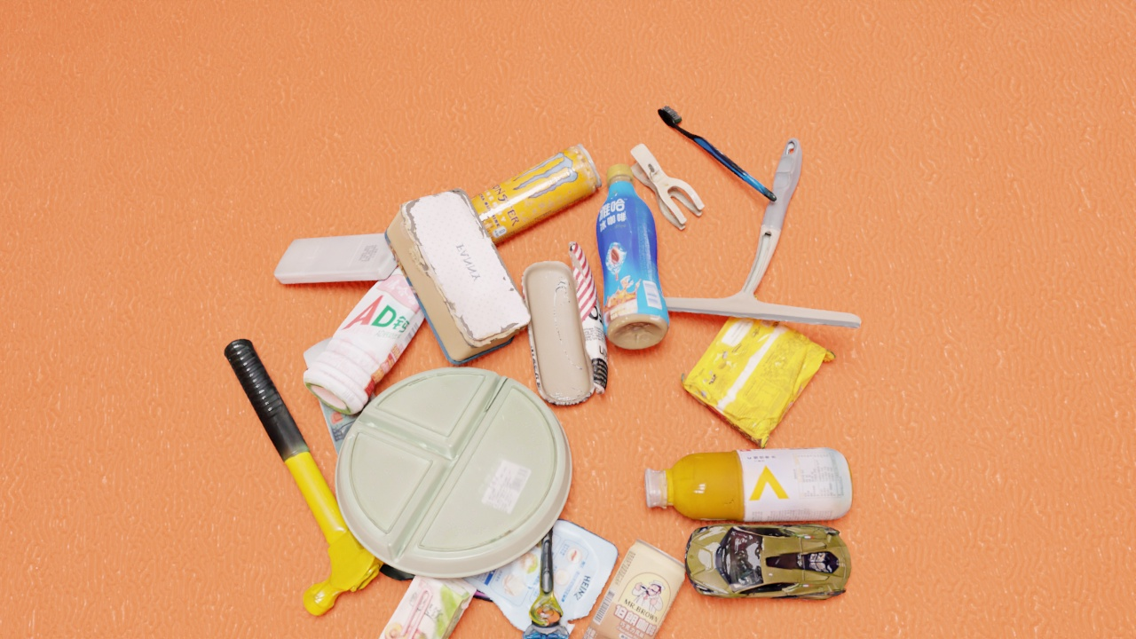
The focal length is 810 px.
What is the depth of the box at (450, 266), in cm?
84.4
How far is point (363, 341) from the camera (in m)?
0.820
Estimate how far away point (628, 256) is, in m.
0.823
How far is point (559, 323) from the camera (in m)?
0.803
